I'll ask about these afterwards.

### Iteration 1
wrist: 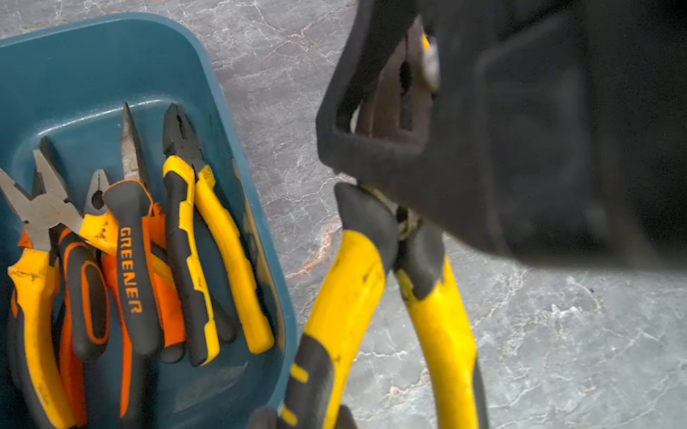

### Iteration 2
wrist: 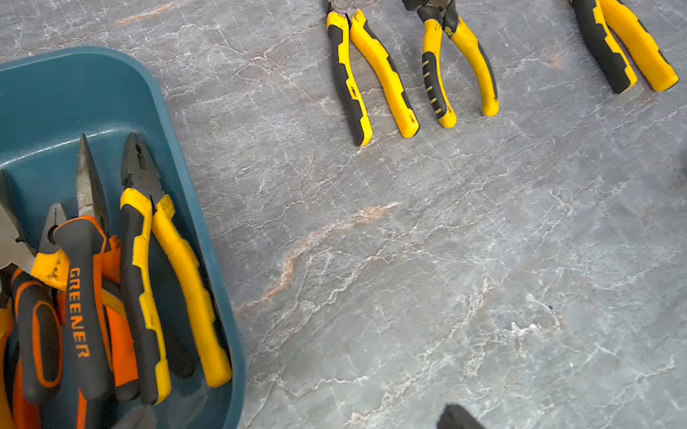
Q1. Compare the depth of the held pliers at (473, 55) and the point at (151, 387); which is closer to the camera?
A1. the point at (151, 387)

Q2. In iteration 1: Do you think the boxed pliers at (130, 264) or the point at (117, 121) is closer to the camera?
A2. The boxed pliers at (130, 264) is nearer the lens.

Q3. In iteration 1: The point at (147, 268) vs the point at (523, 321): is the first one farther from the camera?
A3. No

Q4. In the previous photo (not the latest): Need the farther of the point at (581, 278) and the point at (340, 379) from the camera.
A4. The point at (581, 278) is more distant.

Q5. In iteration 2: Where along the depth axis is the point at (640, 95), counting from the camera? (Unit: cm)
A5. About 37.5 cm.

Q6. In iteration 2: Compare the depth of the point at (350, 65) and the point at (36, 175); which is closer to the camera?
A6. That would be the point at (36, 175).

